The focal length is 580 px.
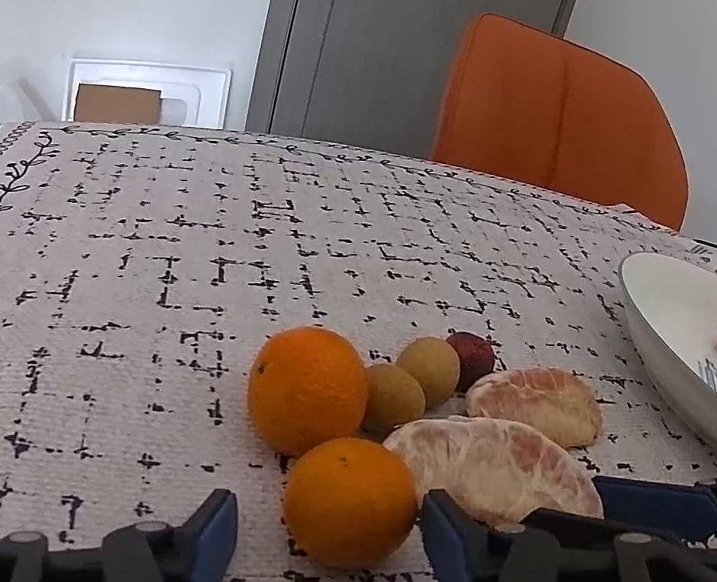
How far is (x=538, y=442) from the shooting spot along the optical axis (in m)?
0.196

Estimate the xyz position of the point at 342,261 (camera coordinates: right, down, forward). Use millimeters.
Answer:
(-8, -15, 303)

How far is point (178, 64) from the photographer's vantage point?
1.503 m

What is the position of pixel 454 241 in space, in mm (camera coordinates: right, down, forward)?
(61, -32, 363)

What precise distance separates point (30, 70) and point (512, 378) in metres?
1.686

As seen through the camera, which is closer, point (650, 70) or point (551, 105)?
point (551, 105)

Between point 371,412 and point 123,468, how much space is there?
8.6 cm

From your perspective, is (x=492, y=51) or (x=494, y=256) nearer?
(x=494, y=256)

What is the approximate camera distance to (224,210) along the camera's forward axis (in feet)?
1.075

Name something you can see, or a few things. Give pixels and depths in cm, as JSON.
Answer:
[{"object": "orange chair", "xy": [560, 113], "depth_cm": 81.7}, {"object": "brown fruits", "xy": [428, 370], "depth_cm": 21.8}]

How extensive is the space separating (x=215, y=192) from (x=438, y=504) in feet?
0.877

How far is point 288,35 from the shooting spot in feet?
4.976

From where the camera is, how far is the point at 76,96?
1.428m

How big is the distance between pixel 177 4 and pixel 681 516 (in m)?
1.642

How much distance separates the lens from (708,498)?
15.8 centimetres

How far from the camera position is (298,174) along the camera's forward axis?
1.319 ft

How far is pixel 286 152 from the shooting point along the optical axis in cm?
43.9

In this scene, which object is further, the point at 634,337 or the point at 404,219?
the point at 404,219
